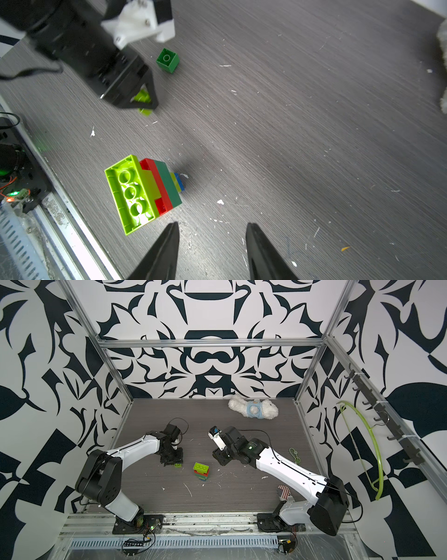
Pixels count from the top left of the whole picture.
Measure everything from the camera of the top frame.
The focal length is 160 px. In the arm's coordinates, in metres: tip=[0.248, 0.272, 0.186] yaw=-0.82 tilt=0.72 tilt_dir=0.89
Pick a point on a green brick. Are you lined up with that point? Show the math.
Green brick: pixel (167, 60)
Where the gripper would land if it went straight down: (227, 202)
Offset right in the picture ≈ -0.113 m
Offset up in the picture ≈ 0.239 m
Picture right, in the arm's axes = (cos(yaw), sin(yaw)) = (cos(-0.82), sin(-0.82)) = (0.682, -0.731)
Picture up, in the arm's axes = (-sin(yaw), cos(yaw)) = (0.731, 0.682)
Move = offset right * picture right + offset up * picture up = -0.113 * (0.682, -0.731) + 0.239 * (0.731, 0.682) = (0.098, 0.246) m
Target = tip + move = (0.248, 0.272) + (0.098, 0.246) = (0.346, 0.518) m
Distance to move = sqrt(0.098^2 + 0.246^2) = 0.265 m
Lined up (within 0.02 m)? 0.265 >= 0.02, so no
